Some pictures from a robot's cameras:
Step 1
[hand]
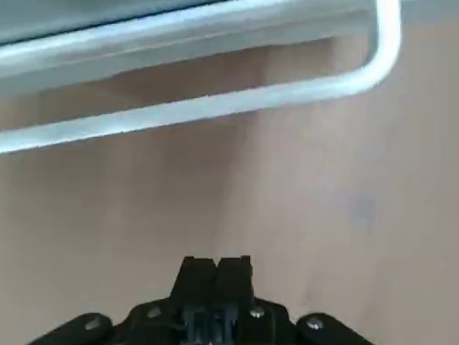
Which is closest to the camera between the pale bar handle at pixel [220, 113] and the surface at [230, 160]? The pale bar handle at pixel [220, 113]
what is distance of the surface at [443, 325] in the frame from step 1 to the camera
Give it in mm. 390 mm
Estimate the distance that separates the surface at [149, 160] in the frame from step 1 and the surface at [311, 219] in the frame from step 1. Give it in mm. 197 mm
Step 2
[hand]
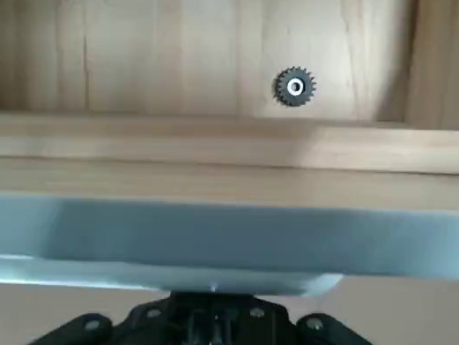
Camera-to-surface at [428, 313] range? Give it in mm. 396 mm
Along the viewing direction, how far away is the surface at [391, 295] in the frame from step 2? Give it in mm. 395 mm
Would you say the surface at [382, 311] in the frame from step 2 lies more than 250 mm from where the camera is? Yes
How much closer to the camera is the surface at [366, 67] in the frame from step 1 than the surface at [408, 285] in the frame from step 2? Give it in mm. 279 mm
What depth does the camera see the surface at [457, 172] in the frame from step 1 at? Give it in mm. 357 mm
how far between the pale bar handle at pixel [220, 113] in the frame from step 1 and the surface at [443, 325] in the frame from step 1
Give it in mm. 420 mm
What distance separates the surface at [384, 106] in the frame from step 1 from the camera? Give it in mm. 353 mm
